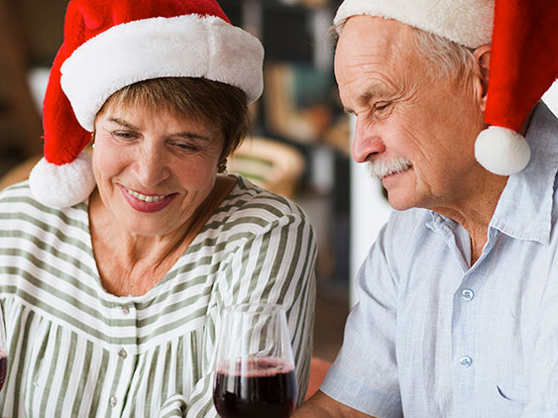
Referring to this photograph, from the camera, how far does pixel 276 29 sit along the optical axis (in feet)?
19.3

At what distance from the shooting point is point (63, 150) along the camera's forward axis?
193 centimetres

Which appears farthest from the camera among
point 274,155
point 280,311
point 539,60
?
point 274,155

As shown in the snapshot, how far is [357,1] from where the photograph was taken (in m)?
1.61

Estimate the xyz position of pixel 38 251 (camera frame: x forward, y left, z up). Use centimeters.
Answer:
(193, 38, -7)

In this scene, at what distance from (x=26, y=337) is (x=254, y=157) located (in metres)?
1.42

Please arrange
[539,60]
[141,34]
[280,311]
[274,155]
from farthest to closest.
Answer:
[274,155] > [141,34] > [539,60] > [280,311]

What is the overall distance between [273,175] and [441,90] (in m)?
1.41

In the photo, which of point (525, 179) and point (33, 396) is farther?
point (33, 396)

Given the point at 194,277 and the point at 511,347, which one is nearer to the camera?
the point at 511,347

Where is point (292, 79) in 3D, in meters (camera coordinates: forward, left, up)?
(5.62, -0.06, 0.58)

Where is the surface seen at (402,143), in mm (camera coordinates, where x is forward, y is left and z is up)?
(1578, -155, 83)

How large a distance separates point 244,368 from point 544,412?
0.35m

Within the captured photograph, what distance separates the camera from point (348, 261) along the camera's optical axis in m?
5.26

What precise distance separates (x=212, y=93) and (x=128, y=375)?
0.44 meters

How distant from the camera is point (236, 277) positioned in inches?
71.9

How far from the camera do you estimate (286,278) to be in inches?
71.9

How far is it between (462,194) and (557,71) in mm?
193

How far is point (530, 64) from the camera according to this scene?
5.01ft

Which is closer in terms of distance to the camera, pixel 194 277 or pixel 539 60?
pixel 539 60

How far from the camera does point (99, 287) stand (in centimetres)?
188

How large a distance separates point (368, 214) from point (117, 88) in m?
2.59

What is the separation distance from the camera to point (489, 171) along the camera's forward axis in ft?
5.17
